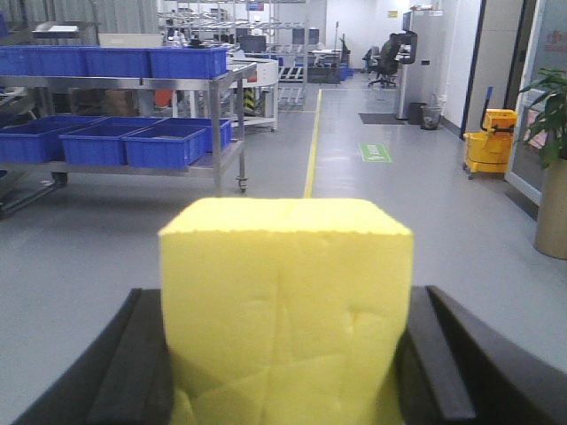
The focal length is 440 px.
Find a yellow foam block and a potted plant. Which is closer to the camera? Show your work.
Yellow foam block: pixel (285, 302), depth: about 8.5 cm
Potted plant: pixel (549, 116), depth: about 220.2 cm
Depths: 8.5 < 220.2
Closer: yellow foam block
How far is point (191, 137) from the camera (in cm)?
249.5
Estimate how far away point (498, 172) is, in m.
3.406
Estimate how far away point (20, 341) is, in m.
1.633
